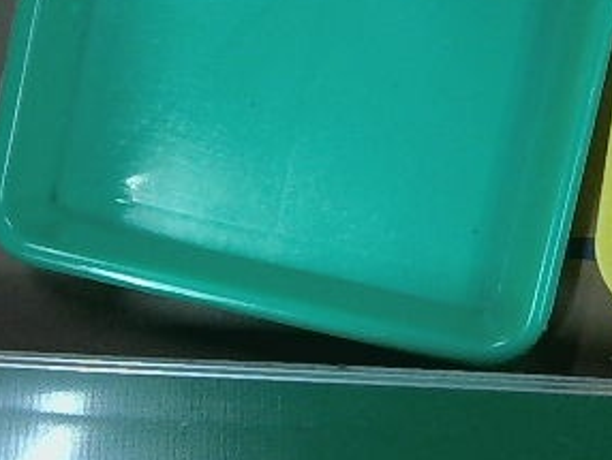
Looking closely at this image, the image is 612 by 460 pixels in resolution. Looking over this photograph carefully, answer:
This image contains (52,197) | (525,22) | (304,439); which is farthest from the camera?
(52,197)

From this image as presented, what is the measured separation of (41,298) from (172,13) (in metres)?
0.14

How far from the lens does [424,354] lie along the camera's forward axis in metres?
0.44

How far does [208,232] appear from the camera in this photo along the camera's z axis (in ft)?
1.50

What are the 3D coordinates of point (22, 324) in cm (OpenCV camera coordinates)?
(-13.0, 4.3, 47.7)

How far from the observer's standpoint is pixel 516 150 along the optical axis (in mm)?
434

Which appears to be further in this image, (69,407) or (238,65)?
(238,65)

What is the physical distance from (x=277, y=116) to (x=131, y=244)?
87 millimetres

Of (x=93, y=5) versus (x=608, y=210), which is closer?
(x=608, y=210)

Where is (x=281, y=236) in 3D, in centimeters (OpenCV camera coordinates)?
(-1.1, 0.3, 45.4)

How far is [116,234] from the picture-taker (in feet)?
1.51

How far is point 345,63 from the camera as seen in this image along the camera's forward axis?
0.44 meters

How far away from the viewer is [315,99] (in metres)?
0.45

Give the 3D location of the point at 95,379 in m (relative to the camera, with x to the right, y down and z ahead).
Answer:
(-0.082, 0.058, 0.400)

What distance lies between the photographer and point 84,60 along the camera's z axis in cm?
45.8

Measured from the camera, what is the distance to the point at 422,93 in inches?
17.33

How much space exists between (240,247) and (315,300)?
0.04 metres

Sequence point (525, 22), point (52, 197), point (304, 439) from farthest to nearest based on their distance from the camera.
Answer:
point (52, 197)
point (525, 22)
point (304, 439)

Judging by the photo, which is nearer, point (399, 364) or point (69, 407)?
point (69, 407)

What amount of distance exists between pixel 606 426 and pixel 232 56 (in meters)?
0.23

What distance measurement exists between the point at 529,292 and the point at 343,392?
9.4cm

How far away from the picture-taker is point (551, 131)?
421mm

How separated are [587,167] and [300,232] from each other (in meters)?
0.13
